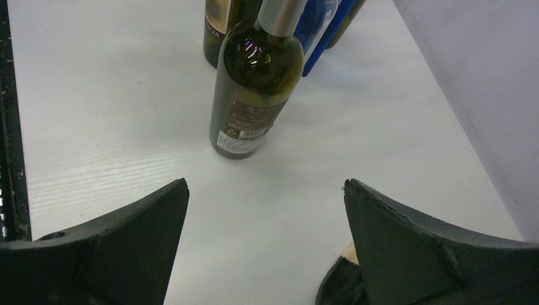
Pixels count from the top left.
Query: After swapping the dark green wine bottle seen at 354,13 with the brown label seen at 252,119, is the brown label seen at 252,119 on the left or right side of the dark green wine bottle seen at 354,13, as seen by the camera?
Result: right
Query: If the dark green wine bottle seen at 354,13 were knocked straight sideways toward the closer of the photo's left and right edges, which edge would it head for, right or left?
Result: right
